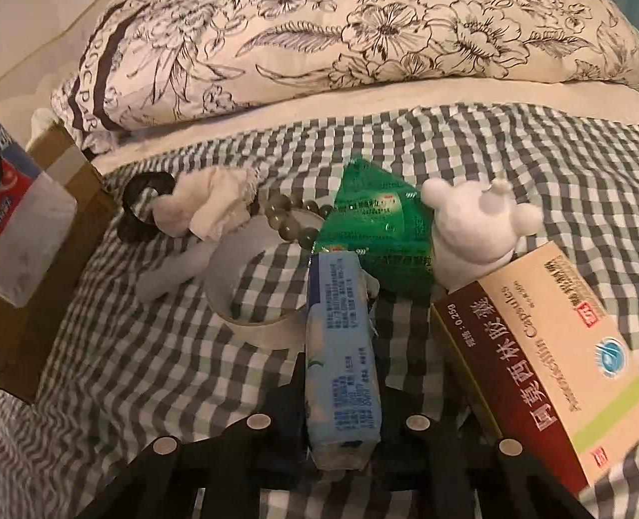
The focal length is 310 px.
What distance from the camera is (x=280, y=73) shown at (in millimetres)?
337

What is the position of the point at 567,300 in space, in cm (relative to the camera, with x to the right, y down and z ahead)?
(10.7, 1.6, 10.1)

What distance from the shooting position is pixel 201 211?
208mm

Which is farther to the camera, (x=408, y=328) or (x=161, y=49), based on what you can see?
(x=161, y=49)

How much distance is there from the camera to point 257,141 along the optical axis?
1.043ft

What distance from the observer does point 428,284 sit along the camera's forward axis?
15.9 centimetres

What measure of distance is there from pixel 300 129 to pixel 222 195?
0.481 ft

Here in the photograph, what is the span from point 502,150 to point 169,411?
0.29 metres

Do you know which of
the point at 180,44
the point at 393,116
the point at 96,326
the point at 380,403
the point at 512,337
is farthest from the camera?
the point at 180,44

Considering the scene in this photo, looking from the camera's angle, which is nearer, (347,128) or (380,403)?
(380,403)

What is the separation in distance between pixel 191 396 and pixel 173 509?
0.12 metres

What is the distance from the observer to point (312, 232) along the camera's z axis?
0.510ft

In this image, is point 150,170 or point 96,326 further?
point 150,170

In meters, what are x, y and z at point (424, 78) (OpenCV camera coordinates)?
(0.130, -0.237, 0.332)

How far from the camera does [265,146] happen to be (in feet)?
1.00

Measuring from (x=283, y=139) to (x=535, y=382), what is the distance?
301mm

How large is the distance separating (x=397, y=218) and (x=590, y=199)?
151 mm

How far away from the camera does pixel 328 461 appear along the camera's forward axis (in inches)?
3.05

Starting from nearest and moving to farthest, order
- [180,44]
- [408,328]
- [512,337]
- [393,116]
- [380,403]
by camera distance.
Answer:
[380,403], [512,337], [408,328], [393,116], [180,44]

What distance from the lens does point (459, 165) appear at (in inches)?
8.01

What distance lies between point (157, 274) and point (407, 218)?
186 millimetres

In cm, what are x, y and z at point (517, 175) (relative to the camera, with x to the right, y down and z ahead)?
(14.2, -6.4, 18.5)

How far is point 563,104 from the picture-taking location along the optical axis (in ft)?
0.79
